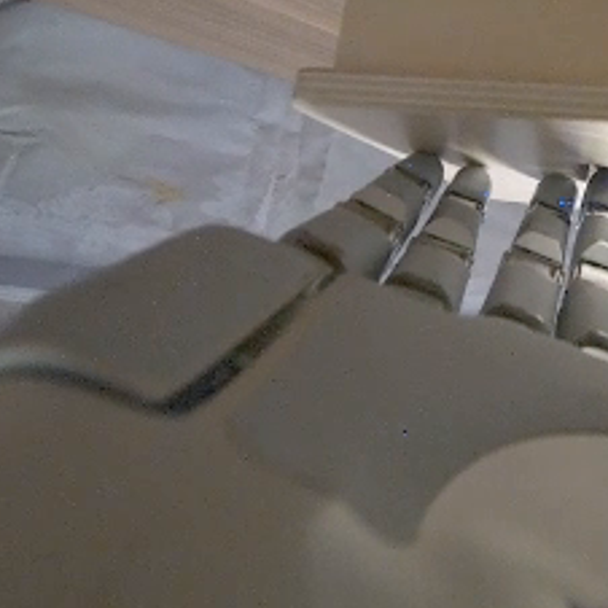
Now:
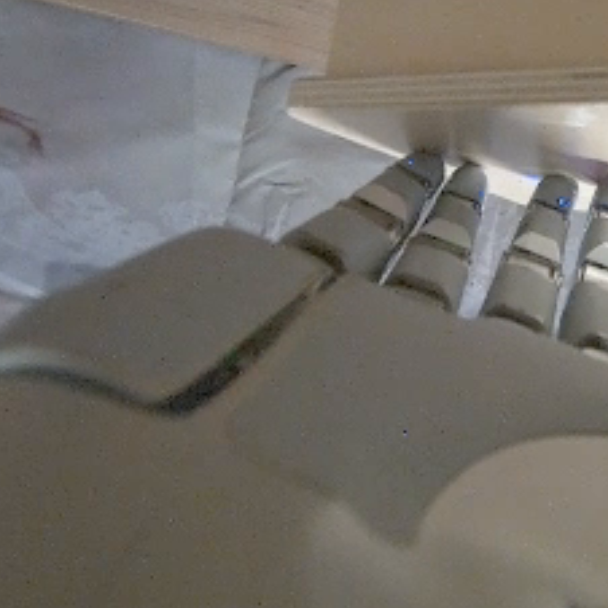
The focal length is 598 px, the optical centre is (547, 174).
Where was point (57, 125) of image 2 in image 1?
out of view
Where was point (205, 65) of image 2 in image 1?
out of view
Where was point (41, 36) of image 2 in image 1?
out of view
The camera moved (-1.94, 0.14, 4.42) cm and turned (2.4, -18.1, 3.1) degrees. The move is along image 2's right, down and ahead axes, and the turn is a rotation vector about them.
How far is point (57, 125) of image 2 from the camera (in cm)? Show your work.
Match in image 1: out of view, so can't triangulate
Depth ~ 43.5 cm
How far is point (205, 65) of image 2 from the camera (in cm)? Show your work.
Match in image 1: out of view, so can't triangulate
Depth ~ 43.1 cm
